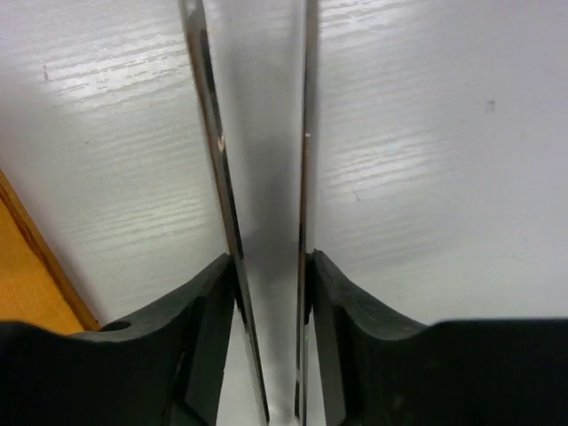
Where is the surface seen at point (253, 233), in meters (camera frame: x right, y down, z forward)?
(-0.014, 0.008, 0.153)

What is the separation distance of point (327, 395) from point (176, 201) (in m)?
0.094

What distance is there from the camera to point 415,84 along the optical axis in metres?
0.134

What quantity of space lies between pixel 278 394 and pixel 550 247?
0.156 metres

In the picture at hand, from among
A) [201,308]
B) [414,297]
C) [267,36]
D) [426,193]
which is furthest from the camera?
[414,297]

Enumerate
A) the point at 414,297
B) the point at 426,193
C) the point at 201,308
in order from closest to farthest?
the point at 201,308 < the point at 426,193 < the point at 414,297

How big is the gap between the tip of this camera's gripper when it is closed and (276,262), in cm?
1.1

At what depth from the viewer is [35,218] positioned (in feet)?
0.475

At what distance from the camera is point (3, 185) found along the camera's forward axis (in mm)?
136

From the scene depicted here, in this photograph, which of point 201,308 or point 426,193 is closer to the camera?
point 201,308

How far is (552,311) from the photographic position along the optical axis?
0.179 metres

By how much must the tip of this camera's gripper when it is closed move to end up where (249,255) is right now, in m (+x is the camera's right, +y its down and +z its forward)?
(-0.011, -0.001, 0.008)

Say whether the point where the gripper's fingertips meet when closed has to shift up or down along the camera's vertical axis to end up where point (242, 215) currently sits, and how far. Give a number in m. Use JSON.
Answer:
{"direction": "up", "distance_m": 0.019}

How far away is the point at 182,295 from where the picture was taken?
0.317 feet

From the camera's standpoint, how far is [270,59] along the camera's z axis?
12.8 cm

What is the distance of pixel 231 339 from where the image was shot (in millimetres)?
173

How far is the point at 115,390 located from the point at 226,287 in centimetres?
7.1

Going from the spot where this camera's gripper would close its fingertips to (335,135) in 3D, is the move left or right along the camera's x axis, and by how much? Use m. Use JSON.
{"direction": "right", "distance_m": 0.025}

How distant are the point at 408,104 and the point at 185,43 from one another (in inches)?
3.42

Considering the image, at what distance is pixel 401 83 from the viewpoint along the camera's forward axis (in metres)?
0.133

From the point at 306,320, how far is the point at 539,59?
144mm

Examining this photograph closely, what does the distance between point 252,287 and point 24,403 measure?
0.130 metres

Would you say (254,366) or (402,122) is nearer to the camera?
(402,122)

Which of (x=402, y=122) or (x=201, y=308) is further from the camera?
(x=402, y=122)

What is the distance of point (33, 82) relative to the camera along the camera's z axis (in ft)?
0.414

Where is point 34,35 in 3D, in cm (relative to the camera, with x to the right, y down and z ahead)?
(-8.8, -6.3, 12.1)

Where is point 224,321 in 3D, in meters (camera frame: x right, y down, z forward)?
(-0.021, 0.036, 0.119)
